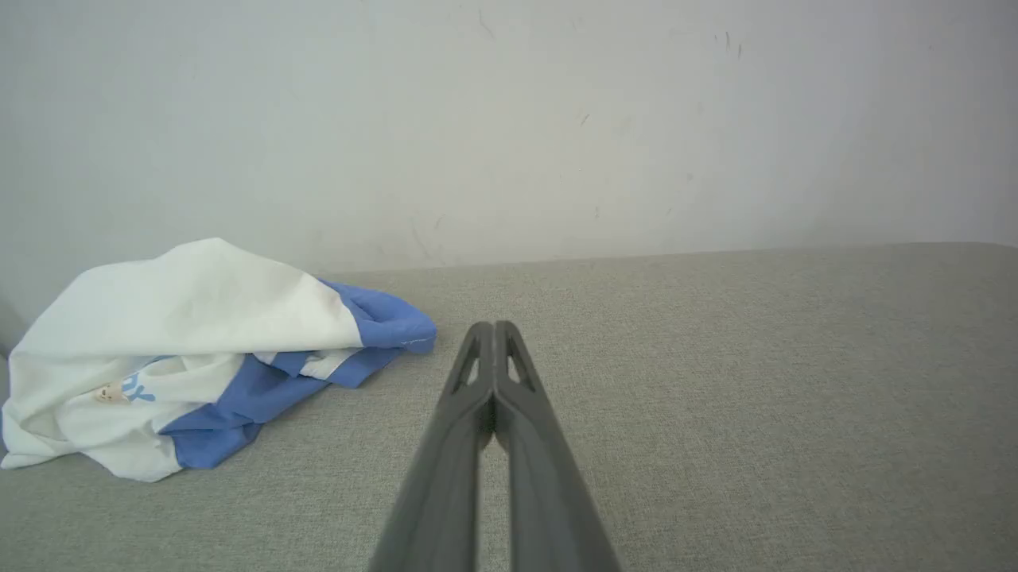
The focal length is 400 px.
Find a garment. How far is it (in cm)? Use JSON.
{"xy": [185, 340], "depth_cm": 23.6}
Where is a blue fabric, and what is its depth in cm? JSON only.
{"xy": [210, 431], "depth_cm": 24.1}
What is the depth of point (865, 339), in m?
0.30
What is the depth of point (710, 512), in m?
0.20
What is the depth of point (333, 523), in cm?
20.6
